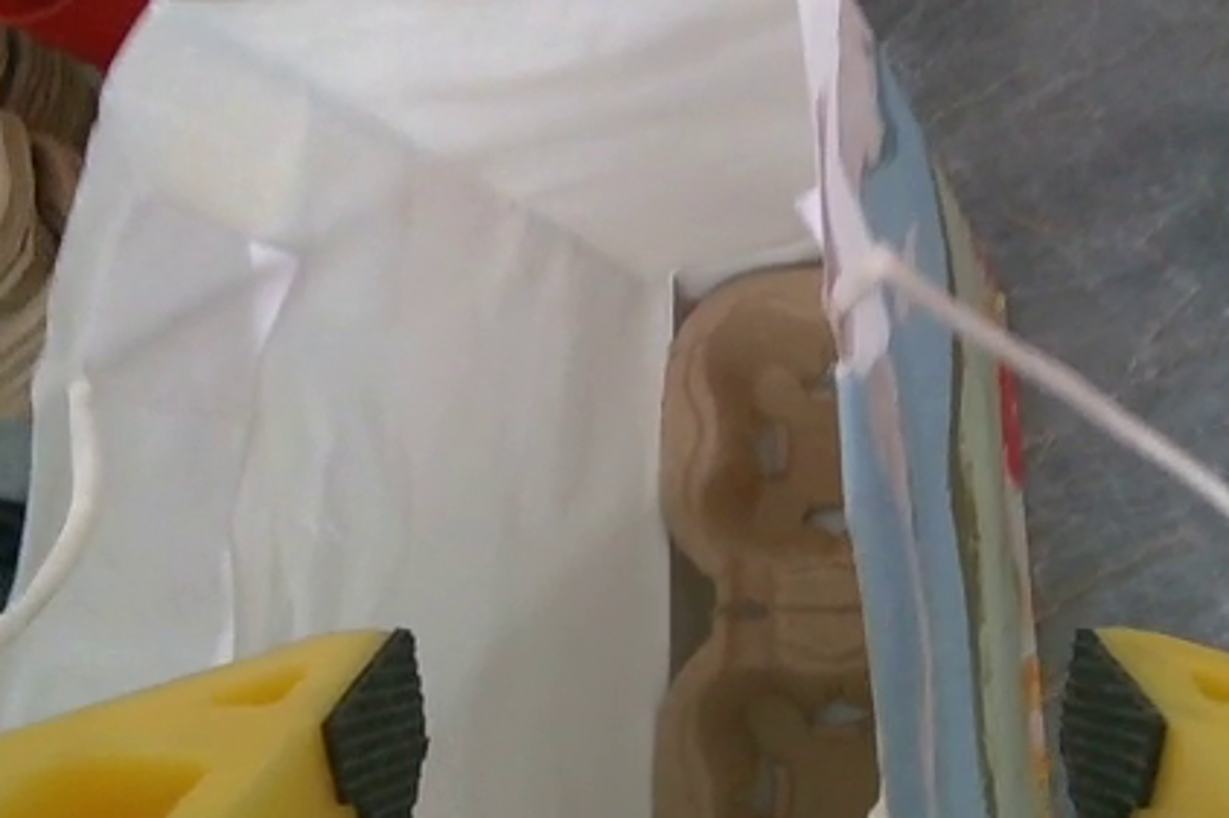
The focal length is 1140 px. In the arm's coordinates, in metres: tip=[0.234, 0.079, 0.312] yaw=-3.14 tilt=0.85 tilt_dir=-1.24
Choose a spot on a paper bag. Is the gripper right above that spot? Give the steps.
Paper bag: at (406, 190)
Where the gripper would land: (1073, 656)
Offset right in the picture ~ -0.119 m
Offset up in the picture ~ 0.101 m
Picture right, in the arm's axes = (cos(yaw), sin(yaw)) = (cos(-3.14), sin(-3.14)) = (-1.000, -0.002)
Picture up, in the arm's axes = (-sin(yaw), cos(yaw)) = (0.002, -1.000)
Move = offset right * picture right + offset up * picture up = -0.119 * (-1.000, -0.002) + 0.101 * (0.002, -1.000) = (0.119, -0.101) m
Target = tip + move = (0.234, 0.079) + (0.119, -0.101) = (0.353, -0.022) m
Distance to move = sqrt(0.119**2 + (-0.101)**2) = 0.156 m
Lined up (within 0.02 m)? 0.156 >= 0.02, so no
